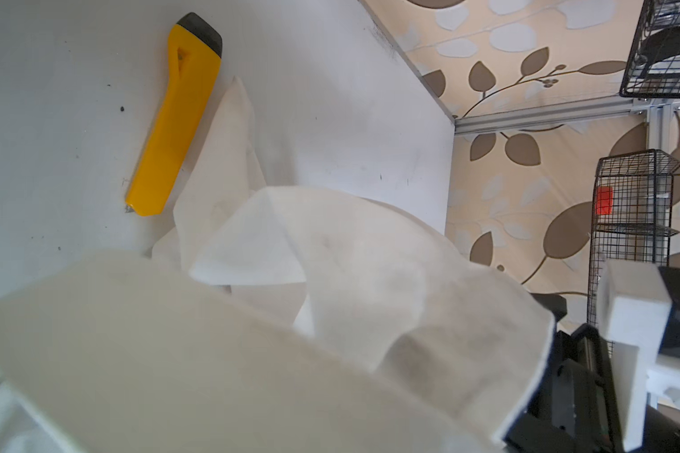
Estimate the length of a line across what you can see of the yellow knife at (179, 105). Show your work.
Actual size ≈ 15.5 cm
Endpoints: (150, 215), (203, 19)
Apparent size = √((203 − 150)² + (215 − 19)²) = 203 px
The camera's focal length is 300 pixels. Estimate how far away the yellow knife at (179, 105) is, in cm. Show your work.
Distance = focal length × actual size ÷ apparent size = 300 × 15.5 ÷ 203 = 22.9 cm
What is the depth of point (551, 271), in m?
0.687
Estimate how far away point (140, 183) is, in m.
0.221
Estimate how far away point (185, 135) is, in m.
0.239
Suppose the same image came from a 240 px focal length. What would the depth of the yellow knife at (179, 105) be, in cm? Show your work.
Distance = focal length × actual size ÷ apparent size = 240 × 15.5 ÷ 203 = 18.3 cm
